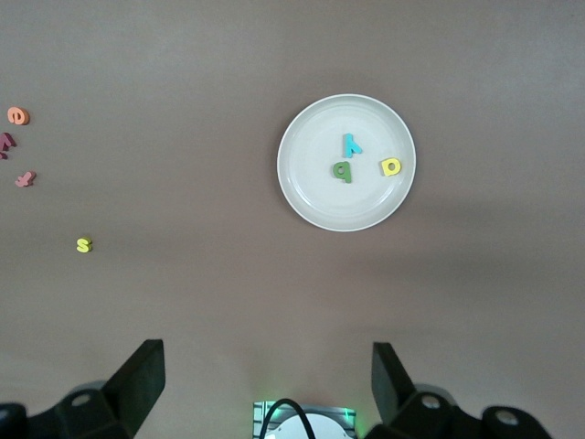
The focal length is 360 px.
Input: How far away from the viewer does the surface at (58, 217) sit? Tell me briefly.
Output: About 58.5 cm from the camera.
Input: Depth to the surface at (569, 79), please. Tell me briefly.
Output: About 48.1 cm from the camera.
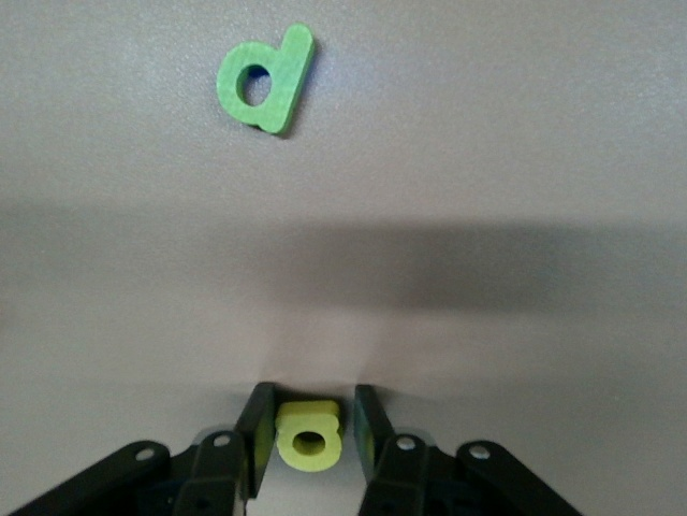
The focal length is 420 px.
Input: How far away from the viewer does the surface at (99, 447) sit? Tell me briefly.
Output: About 16.8 cm from the camera.
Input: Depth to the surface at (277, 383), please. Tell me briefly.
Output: About 15.6 cm from the camera.
